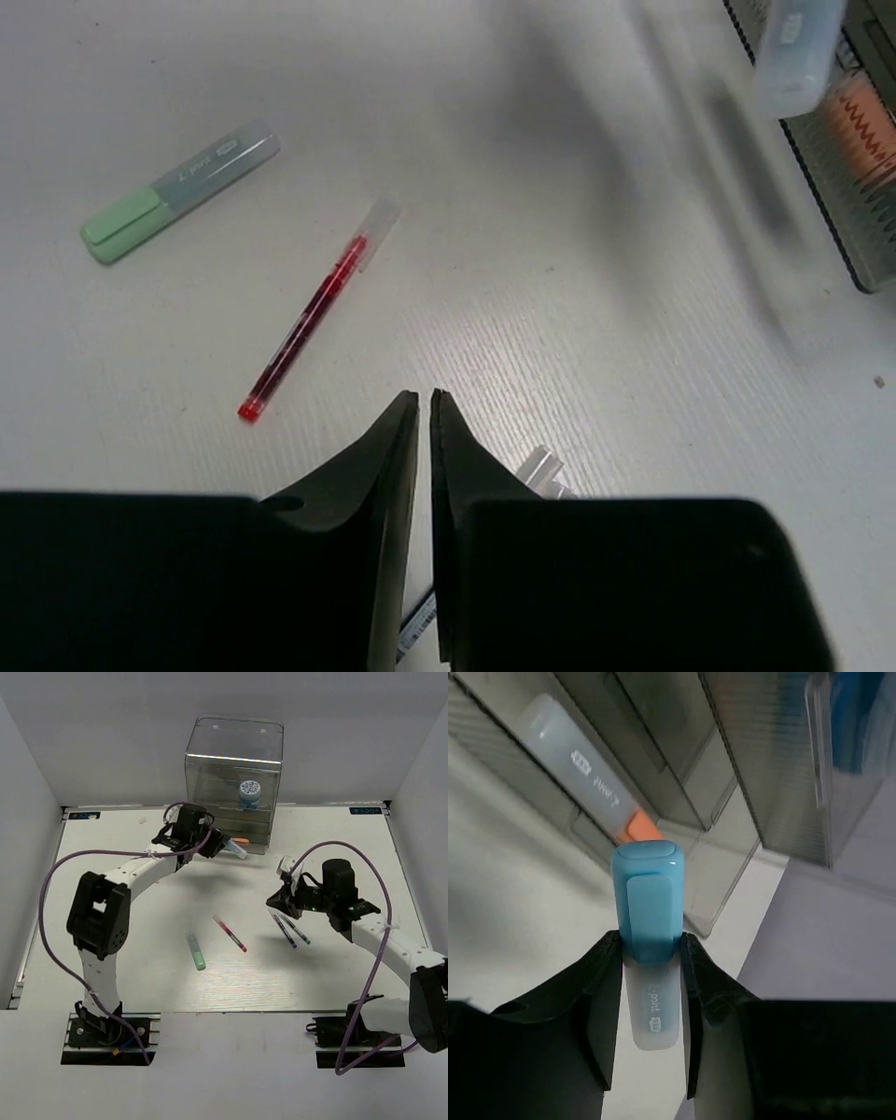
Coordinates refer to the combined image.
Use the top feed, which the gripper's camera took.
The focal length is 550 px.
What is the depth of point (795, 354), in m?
0.296
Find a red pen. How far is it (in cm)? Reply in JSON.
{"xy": [306, 328], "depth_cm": 28.6}
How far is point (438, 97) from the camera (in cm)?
33.9
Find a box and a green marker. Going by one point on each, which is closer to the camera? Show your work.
Box: at (855, 182), depth ≈ 25.6 cm
Green marker: at (180, 191), depth ≈ 30.0 cm
Depths: 25.6 < 30.0
Answer: box
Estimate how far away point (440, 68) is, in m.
0.345
